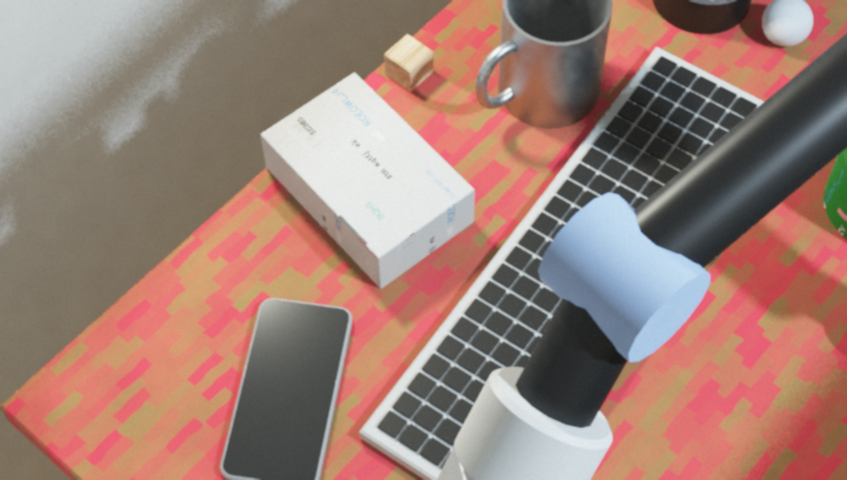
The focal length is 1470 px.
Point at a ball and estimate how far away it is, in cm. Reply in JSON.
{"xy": [787, 22], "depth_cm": 123.9}
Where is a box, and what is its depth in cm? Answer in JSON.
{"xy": [369, 179], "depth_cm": 114.6}
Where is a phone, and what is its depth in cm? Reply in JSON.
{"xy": [287, 392], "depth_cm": 109.6}
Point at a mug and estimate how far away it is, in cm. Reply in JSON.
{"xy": [546, 68], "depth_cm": 116.0}
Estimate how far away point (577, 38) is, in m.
1.25
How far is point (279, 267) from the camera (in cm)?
116.2
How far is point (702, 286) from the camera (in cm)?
66.3
